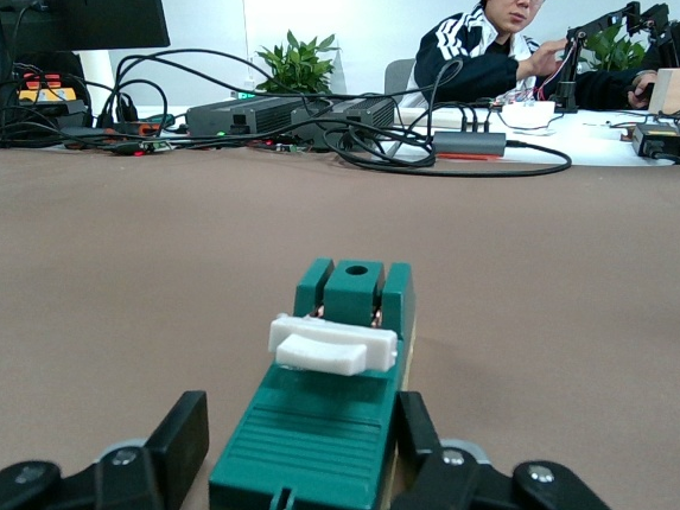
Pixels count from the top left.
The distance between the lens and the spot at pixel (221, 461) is 11.8 cm.
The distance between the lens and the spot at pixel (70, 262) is 31.6 cm.
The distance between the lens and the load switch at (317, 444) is 12.3 cm.
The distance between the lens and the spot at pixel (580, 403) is 18.0 cm.
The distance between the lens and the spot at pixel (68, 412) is 18.1 cm.
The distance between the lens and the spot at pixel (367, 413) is 13.3 cm.
